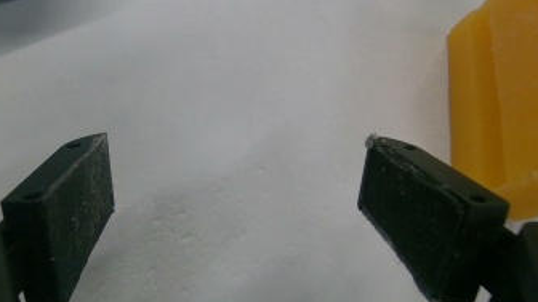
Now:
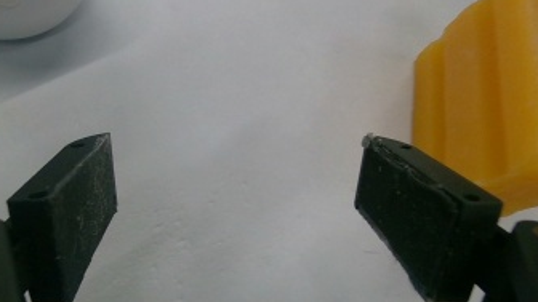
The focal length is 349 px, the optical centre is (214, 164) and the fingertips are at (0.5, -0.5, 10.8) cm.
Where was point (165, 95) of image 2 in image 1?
[167, 66]
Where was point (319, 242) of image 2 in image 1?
[351, 239]
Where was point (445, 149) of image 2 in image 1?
[499, 134]
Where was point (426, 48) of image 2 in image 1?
[463, 20]
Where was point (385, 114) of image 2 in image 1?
[418, 92]
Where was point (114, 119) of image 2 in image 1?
[107, 93]
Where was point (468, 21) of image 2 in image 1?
out of view
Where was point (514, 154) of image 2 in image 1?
out of view
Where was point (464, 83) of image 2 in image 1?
[523, 51]
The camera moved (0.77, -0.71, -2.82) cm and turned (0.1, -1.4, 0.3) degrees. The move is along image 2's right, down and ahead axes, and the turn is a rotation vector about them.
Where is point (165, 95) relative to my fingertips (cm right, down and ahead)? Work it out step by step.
Match in image 1: (167, 66)
Lens distortion: small
Without the rotation = (167, 66) rotated by (-0.1, 1.4, -0.3) degrees = (175, 67)
Disparity in y = 67 - 95 = -28 px
Pixels from centre = 67 - 164 = -97 px
Depth = (focal length · move down - pixels from centre · move ahead) / disparity = (349 · (-0.71) - (-97) · (-2.82)) / (-28) = (-247.79 - 273.54) / (-28) = -521.33 / (-28) = 18.6 cm
Right of the camera = (x - centre x) · depth / focal length = (165 - 214) · 18.6 / 349 = -2.6 cm
Down from the camera = (y - centre y) · depth / focal length = (95 - 164) · 18.6 / 349 = -3.7 cm
Offset = (right, down, depth) - fingertips = (-2.6, -3.7, 18.6) - (0.5, -0.5, 10.8) = (-3.1, -3.2, 7.8) cm
If I closed now, would that point be between the fingertips? no
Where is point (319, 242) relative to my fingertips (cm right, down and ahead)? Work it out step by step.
Match in image 1: (351, 239)
Lens distortion: small
Without the rotation = (351, 239) rotated by (-0.1, 1.4, -0.3) degrees = (361, 240)
Disparity in x = 361 - 319 = 42 px
Pixels from centre = 361 - 214 = 147 px
Depth = (focal length · move right - pixels from centre · move ahead) / disparity = (349 · 0.77 - 147 · (-2.82)) / 42 = (268.73 - (-414.54)) / 42 = 683.27 / 42 = 16.3 cm
Right of the camera = (x - centre x) · depth / focal length = (319 - 214) · 16.3 / 349 = 4.9 cm
Down from the camera = (y - centre y) · depth / focal length = (242 - 164) · 16.3 / 349 = 3.6 cm
Offset = (right, down, depth) - fingertips = (4.9, 3.6, 16.3) - (0.5, -0.5, 10.8) = (4.4, 4.1, 5.5) cm
If I closed now, would that point be between the fingertips? no
